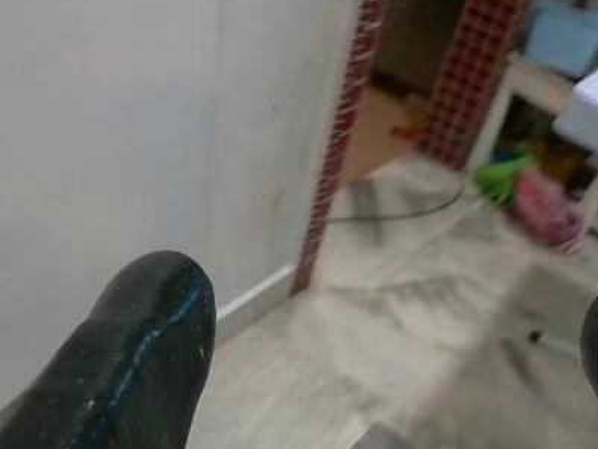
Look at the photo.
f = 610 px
From the camera, how far is pixel (260, 105)? I need it in centimeters. A rough figure will do.
93
I'd like the distance from the camera to pixel (293, 218). I need it in centimeters. A rough figure will do.
117
Do you think pixel (111, 391) or pixel (319, 409) is closer to the camera?
pixel (111, 391)
Tell me how far it is between pixel (260, 105) and pixel (330, 407). I need it in centimeters. A rough figure will do.
54
How distant is pixel (319, 409) from pixel (334, 124)? I need it in centimeters. A rough figure will do.
51
